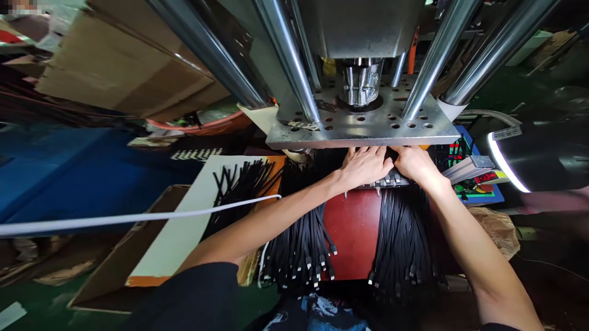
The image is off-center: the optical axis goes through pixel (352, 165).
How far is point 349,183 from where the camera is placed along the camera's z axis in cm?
25.2

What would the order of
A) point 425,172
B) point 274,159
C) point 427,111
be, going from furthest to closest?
point 274,159 > point 425,172 > point 427,111

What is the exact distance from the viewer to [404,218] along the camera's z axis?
349 millimetres

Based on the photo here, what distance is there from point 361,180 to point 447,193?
159 millimetres

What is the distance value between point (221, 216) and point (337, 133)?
15.11 inches

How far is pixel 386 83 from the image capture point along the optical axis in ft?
0.938

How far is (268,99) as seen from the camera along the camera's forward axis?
0.255 m

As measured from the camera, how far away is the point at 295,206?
0.227m

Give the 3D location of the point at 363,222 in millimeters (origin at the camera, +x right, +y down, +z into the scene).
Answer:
(26, 184, 349)

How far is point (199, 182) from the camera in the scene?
0.413 meters

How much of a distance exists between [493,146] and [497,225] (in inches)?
32.33

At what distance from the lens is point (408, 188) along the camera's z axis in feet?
1.290

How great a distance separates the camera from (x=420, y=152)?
0.300 metres

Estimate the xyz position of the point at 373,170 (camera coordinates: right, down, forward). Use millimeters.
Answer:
(41, 14, 280)

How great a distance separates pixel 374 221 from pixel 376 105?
13.33 inches

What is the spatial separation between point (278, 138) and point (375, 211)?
0.307m

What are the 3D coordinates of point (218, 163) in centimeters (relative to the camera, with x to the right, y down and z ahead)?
(-42.0, -0.7, 44.9)

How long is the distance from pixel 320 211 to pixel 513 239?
79.2 centimetres

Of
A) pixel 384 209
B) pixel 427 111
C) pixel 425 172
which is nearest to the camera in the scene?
pixel 427 111

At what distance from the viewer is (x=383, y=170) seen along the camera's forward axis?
11.44 inches

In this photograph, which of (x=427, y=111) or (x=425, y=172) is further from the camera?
(x=425, y=172)

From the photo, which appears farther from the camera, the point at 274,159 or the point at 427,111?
the point at 274,159

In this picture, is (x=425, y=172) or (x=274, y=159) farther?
(x=274, y=159)
